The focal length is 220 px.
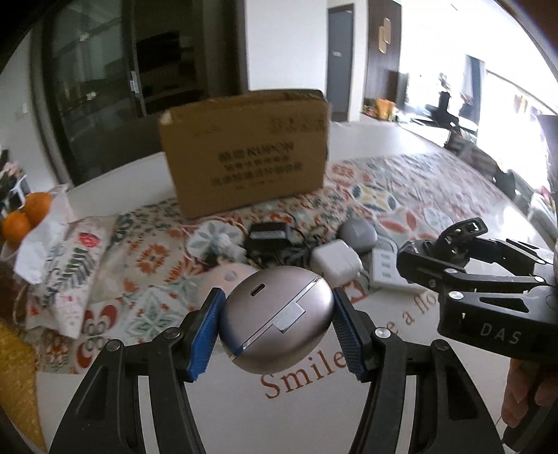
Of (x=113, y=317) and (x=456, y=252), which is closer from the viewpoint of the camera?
(x=456, y=252)

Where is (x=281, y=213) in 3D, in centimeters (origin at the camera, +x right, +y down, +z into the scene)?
(0.7, -3.6, 31.9)

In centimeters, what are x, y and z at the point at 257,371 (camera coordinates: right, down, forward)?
(-0.9, 6.5, 9.0)

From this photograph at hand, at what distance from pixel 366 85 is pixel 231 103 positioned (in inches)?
109.86

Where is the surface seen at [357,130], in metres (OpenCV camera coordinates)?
(0.278, -0.365, 0.631)

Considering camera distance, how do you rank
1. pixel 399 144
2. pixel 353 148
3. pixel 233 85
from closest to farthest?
pixel 353 148
pixel 399 144
pixel 233 85

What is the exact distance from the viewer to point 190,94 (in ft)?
7.832

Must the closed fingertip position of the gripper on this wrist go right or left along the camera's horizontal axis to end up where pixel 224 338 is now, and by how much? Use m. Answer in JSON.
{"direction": "left", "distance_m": 0.025}

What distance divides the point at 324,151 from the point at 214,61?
1493 millimetres

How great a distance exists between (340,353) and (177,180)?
0.277 m

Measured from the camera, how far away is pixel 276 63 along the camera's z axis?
109.3 cm

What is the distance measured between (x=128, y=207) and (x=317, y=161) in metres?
0.364

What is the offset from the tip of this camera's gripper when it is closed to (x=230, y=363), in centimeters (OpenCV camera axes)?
(-4.3, 8.2, 4.1)

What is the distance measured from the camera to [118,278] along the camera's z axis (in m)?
0.233

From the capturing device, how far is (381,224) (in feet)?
0.986

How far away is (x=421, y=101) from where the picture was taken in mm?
2543

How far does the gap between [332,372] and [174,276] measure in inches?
8.12

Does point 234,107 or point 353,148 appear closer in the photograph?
point 234,107

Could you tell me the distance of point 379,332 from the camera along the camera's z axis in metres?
0.073

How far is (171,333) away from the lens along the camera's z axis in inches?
2.87

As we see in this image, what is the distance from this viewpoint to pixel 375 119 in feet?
7.089

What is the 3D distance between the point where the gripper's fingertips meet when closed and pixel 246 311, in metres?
0.038

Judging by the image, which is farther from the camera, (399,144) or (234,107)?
(399,144)

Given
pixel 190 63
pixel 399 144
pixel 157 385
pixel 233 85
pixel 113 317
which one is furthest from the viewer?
pixel 190 63

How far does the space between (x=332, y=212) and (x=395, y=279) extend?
14.3 centimetres

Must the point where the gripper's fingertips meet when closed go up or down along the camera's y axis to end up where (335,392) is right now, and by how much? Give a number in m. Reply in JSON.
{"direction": "down", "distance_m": 0.102}

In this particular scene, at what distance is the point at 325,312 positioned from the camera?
3.78 inches
